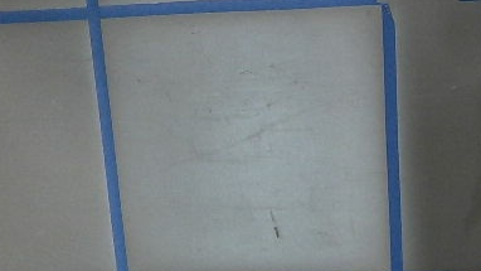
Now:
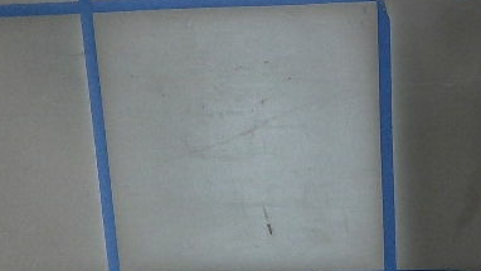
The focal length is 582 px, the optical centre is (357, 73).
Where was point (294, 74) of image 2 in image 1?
[299, 78]
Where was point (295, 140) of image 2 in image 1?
[301, 143]
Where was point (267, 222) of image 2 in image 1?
[274, 225]
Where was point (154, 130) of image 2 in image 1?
[161, 134]
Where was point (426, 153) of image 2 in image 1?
[432, 155]
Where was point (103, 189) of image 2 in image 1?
[112, 193]
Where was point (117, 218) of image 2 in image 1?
[126, 222]
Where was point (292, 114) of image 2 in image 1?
[298, 117]
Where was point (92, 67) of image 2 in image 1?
[100, 72]
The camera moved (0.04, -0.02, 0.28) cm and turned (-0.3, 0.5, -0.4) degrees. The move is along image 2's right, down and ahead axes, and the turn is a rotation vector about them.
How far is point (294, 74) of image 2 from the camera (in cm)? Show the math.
Same point in image 1: (299, 78)
Lens distortion: small
Without the rotation = (299, 78) rotated by (0.3, -0.5, 0.4) degrees = (294, 75)
Shift in y = 75 − 74 = 1 px, too small to triangulate
Estimated depth ≈ 47.5 cm
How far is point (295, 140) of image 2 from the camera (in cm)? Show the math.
Same point in image 1: (301, 143)
Lens distortion: small
Without the rotation = (301, 143) rotated by (0.3, -0.5, 0.4) degrees = (295, 140)
Shift in x = 295 − 295 = 0 px, too small to triangulate
Estimated depth ≈ 48.5 cm
